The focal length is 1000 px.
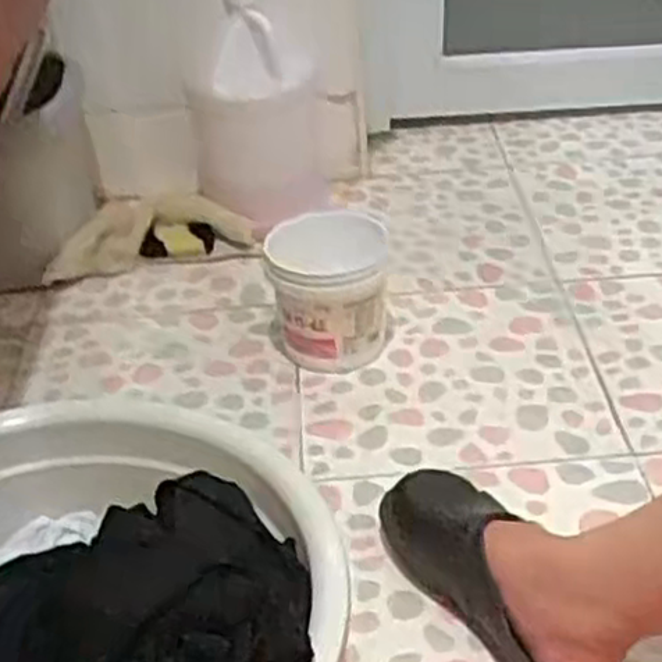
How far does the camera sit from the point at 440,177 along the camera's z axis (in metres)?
1.34

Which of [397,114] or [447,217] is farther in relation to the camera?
[397,114]

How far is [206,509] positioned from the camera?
0.65 m

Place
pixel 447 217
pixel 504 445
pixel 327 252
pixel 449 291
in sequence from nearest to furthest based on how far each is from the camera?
pixel 504 445
pixel 327 252
pixel 449 291
pixel 447 217

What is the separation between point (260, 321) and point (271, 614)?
1.912 feet

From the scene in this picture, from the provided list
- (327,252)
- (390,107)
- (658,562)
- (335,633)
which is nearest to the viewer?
(335,633)

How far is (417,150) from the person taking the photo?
1.41 m

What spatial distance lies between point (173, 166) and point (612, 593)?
901 millimetres

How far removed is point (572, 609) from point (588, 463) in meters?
0.24

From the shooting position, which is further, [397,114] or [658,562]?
[397,114]

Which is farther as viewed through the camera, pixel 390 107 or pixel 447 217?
pixel 390 107

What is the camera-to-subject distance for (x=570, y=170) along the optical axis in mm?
1327

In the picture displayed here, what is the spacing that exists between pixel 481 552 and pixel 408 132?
824mm

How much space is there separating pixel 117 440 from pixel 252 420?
25.4cm

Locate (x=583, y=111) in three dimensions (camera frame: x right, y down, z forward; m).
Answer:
(0.354, -0.305, 1.425)

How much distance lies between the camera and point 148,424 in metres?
0.74

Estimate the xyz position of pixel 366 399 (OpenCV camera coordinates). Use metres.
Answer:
(0.035, 0.068, 0.991)

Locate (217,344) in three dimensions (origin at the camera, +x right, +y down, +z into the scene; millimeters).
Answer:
(-122, 15, 1083)

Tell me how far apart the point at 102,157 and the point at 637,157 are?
0.71 metres

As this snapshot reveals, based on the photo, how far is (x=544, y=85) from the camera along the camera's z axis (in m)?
1.40

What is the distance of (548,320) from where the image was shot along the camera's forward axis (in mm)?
1060

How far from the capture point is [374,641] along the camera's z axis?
0.74 metres

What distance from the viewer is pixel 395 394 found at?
99.9cm
